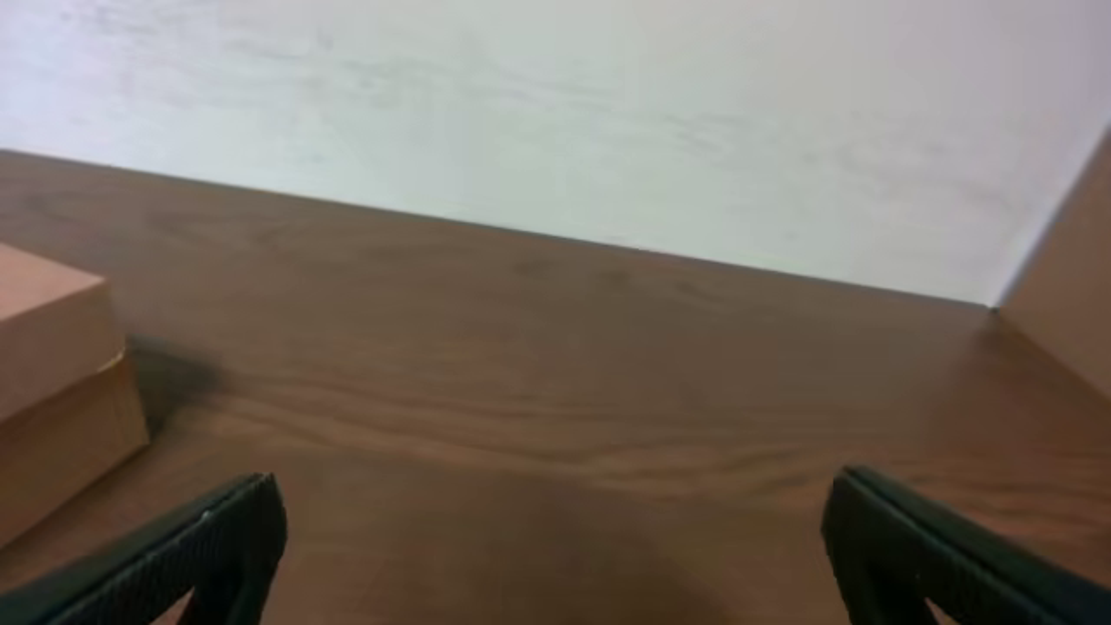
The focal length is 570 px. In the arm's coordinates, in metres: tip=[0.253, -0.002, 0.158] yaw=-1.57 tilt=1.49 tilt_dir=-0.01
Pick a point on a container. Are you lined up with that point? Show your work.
Container: pixel (51, 382)
Spot straight below the gripper: below the image
Gap right in the image ≈ -0.197 m
Gap up in the image ≈ 0.120 m
Image right, in the arm's axes = (cos(yaw), sin(yaw)) = (cos(-1.57), sin(-1.57)) = (0.001, -1.000)
Image up, in the arm's axes = (-sin(yaw), cos(yaw)) = (1.000, 0.001)
Move = gap right · image right + gap up · image up = -0.197 · (0.001, -1.000) + 0.120 · (1.000, 0.001) = (0.120, 0.197) m
New position = tip + move = (0.253, -0.002) + (0.120, 0.197) = (0.373, 0.195) m
Distance to move = √(0.120² + 0.197²) = 0.231 m
Lined up (within 0.02 m)? 0.231 ≥ 0.02, so no
